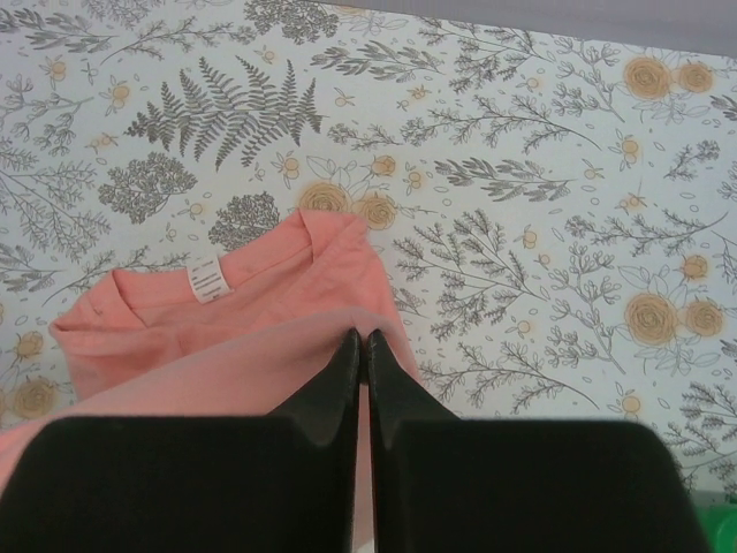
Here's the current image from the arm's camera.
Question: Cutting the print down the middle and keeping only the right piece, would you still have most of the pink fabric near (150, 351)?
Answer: no

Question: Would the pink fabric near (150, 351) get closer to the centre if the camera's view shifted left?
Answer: yes

